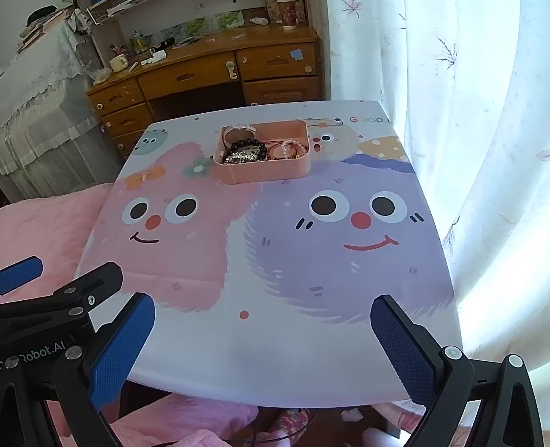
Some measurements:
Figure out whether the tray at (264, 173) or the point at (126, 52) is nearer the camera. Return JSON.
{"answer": "tray at (264, 173)"}
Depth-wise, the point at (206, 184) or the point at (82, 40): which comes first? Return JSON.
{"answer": "point at (206, 184)"}
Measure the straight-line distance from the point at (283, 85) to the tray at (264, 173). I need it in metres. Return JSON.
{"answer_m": 0.792}
